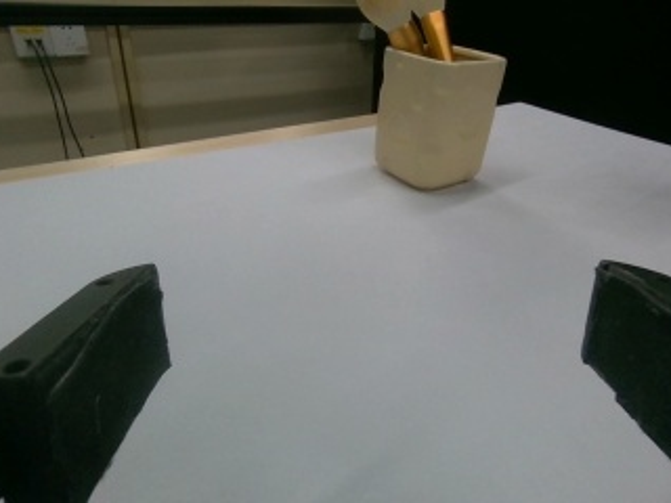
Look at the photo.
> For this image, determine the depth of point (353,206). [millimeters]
Depth: 370 millimeters.
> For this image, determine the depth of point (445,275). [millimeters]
Depth: 295 millimeters.
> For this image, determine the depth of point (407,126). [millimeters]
Depth: 382 millimeters.
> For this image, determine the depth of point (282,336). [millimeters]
Depth: 237 millimeters.
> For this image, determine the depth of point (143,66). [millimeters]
Depth: 1352 millimeters.
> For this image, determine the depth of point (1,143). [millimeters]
Depth: 1213 millimeters.
